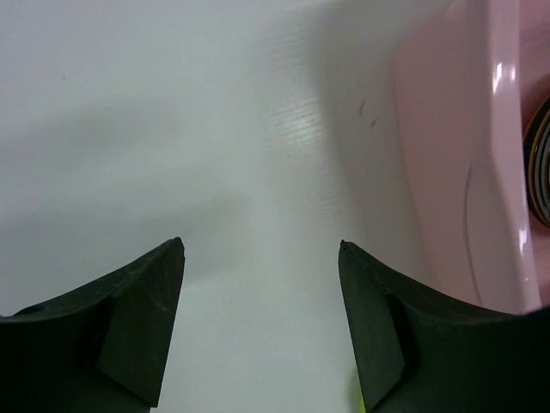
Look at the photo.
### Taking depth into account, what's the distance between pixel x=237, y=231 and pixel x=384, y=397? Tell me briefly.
They're about 0.211 meters apart.

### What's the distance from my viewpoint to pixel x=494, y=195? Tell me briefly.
I'd say 0.158 meters.

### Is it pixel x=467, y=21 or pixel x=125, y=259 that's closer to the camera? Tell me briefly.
Pixel x=467, y=21 is nearer.

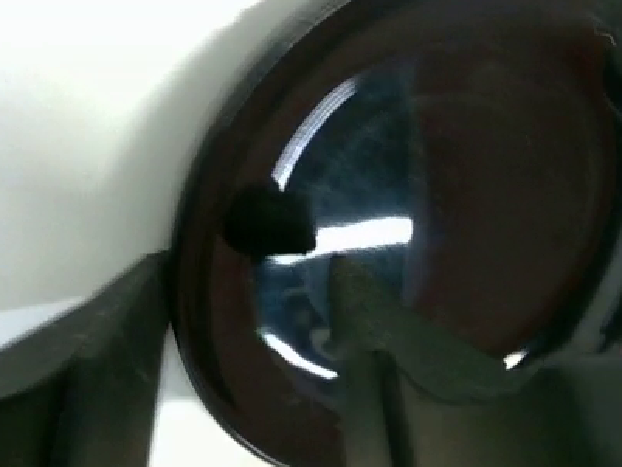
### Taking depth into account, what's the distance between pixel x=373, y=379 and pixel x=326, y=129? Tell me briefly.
They're about 0.069 meters apart.

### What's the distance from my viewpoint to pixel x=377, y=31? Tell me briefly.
I'd say 0.126 meters.

